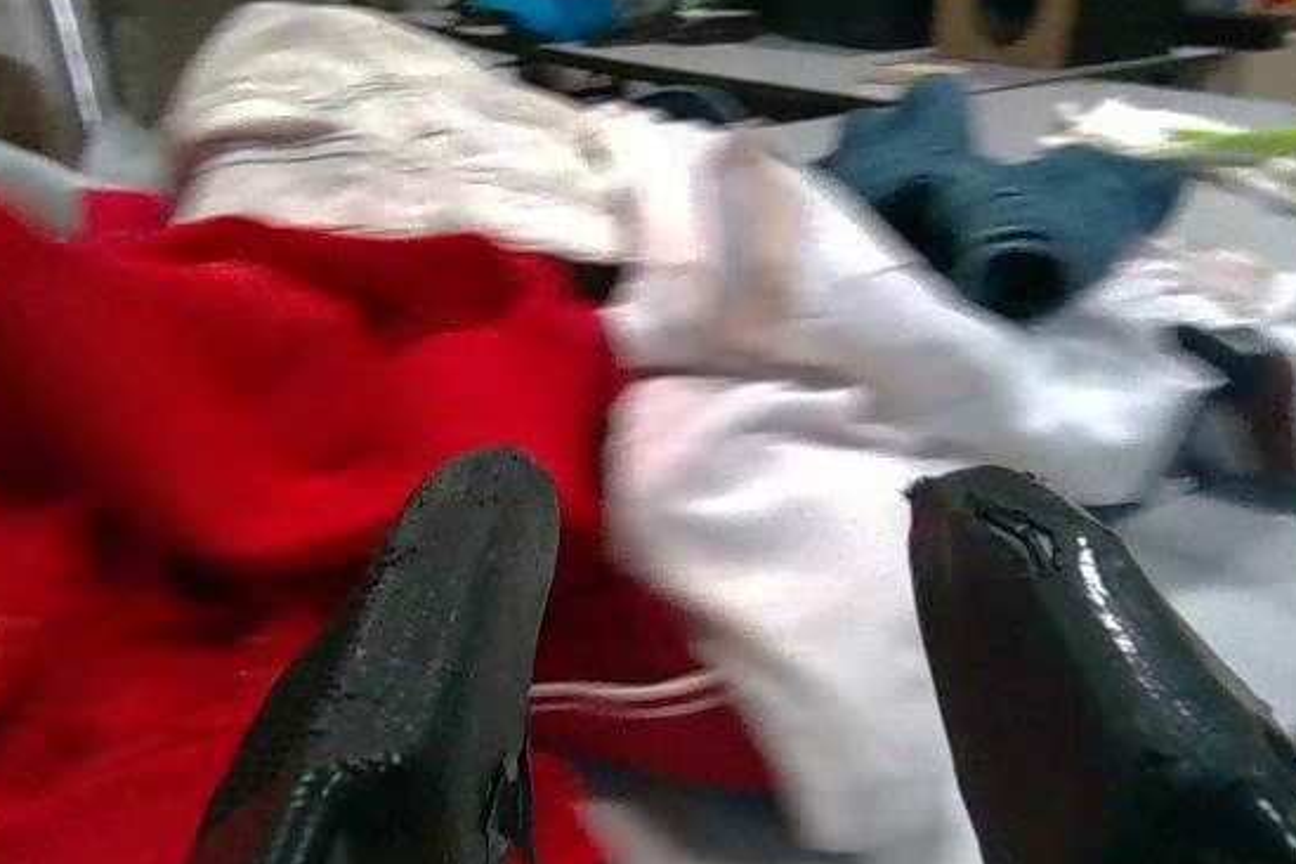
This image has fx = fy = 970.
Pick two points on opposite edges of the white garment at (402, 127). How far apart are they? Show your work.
Actual size: about 15.7 cm
Edge pixels: (170, 104), (602, 147)
Size in pixels = sqrt((602 - 170)^2 + (147 - 104)^2) = 434 px
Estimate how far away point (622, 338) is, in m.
0.28
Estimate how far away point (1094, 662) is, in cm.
6.6
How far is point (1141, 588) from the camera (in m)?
0.07
